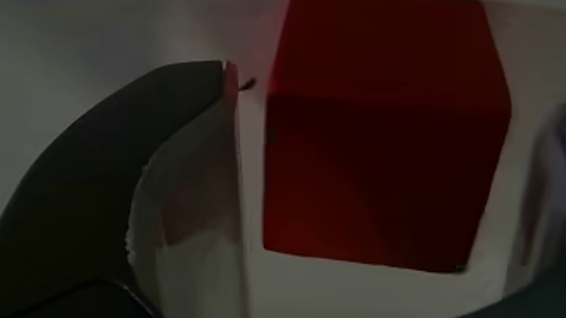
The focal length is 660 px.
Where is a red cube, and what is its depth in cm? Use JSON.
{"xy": [379, 131], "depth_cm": 10.7}
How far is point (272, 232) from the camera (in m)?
0.120
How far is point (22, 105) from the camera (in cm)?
17.5
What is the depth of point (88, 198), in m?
0.084
